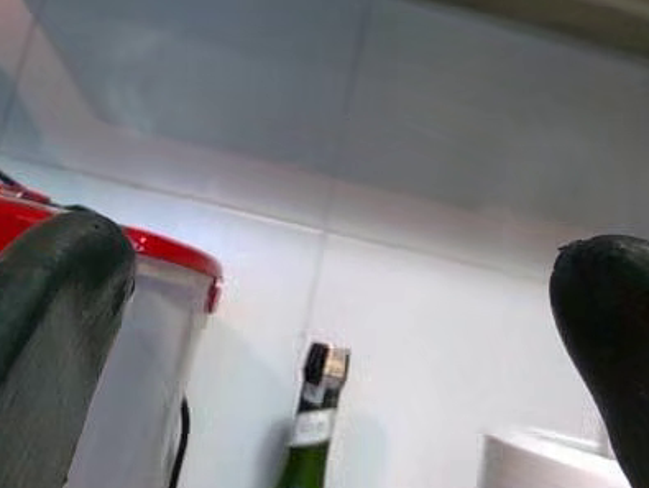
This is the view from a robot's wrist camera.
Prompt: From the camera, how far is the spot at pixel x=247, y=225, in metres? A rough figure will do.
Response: 0.58 metres

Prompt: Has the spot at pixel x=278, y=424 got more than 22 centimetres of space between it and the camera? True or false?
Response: True

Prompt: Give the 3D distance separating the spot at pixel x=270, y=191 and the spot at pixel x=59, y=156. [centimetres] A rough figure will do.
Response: 19 centimetres

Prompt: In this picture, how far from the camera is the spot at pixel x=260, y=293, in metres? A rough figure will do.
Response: 0.57 metres

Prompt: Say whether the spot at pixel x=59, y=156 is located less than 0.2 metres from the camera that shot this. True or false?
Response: False

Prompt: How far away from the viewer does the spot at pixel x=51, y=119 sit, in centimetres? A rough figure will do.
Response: 57 centimetres

